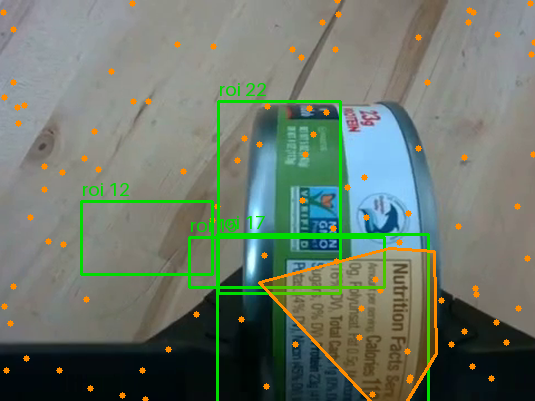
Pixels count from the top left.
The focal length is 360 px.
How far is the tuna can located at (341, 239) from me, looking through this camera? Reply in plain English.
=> The depth of the tuna can located at (341, 239) is 0.064m.
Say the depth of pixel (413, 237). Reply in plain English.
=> Along the camera's viewing axis, pixel (413, 237) is 0.063m out.
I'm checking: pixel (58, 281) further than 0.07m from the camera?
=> yes
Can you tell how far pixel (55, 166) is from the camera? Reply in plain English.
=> Seen from the camera, pixel (55, 166) lies at a depth of 0.147m.
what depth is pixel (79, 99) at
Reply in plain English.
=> Pixel (79, 99) sits 0.152m from the camera.
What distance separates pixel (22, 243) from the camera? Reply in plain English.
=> Pixel (22, 243) appears at a camera distance of 0.141m.
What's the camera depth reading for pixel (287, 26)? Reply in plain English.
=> Measured from the camera, pixel (287, 26) is 0.161m away.
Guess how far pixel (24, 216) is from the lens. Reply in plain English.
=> The scene depth at pixel (24, 216) is 0.143m.
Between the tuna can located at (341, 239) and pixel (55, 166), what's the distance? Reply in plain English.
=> The straight-line distance between the tuna can located at (341, 239) and pixel (55, 166) is 0.129m.
